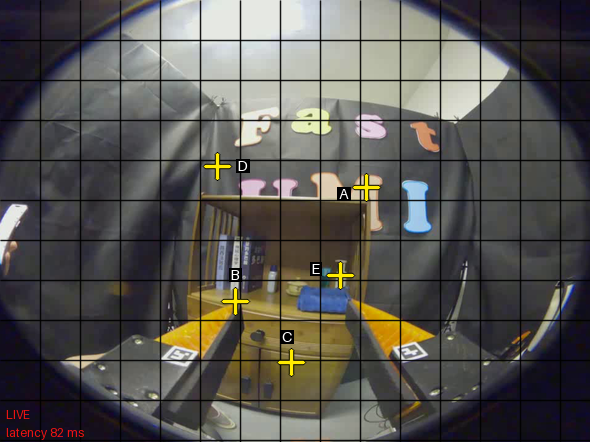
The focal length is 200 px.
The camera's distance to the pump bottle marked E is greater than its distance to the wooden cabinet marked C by 29.7 cm.
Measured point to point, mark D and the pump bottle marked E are 95.7 cm apart.
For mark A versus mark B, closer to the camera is mark B.
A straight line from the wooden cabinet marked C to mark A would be 91.8 cm long.
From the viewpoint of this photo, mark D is 109.5 cm away.
